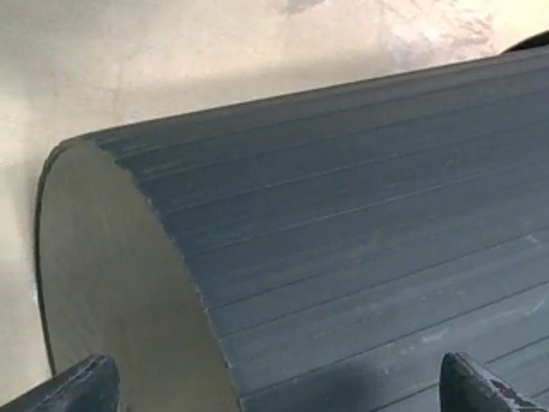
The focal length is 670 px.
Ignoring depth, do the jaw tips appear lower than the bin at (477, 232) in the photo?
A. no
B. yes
B
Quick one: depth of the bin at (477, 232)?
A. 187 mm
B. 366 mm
A
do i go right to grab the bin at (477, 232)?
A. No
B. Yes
B
